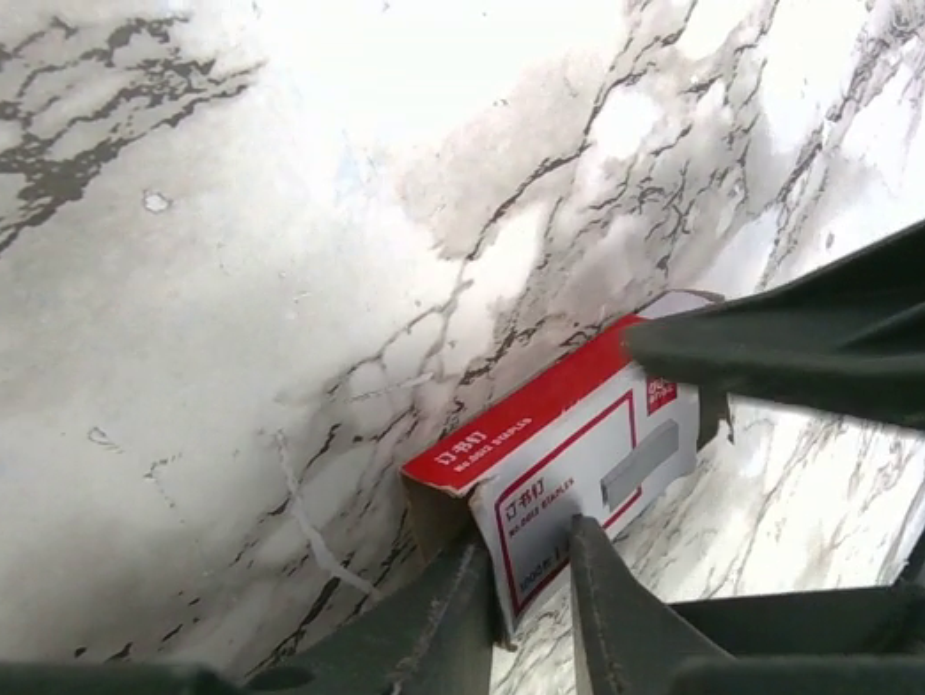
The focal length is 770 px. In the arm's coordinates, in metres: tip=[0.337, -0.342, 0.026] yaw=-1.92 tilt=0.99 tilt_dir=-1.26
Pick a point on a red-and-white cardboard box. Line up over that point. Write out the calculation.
Red-and-white cardboard box: pixel (585, 442)
Spot straight below the gripper: (531, 531)
Offset right in the image ~ 0.007 m
Offset up in the image ~ 0.018 m
Image right, in the arm's axes = (cos(yaw), sin(yaw)) = (cos(-1.92), sin(-1.92)) = (-0.342, -0.940)
Image up, in the arm's axes = (-sin(yaw), cos(yaw)) = (0.940, -0.342)
Move = offset right * image right + offset up * image up = 0.007 * (-0.342, -0.940) + 0.018 * (0.940, -0.342) = (0.015, -0.013) m
Target = tip + move = (0.337, -0.342) + (0.015, -0.013) = (0.352, -0.355) m
Length of the move = sqrt(0.015**2 + (-0.013)**2) = 0.01985 m
Lined up before the move (within 0.02 m)? 0.01985 < 0.02, so yes
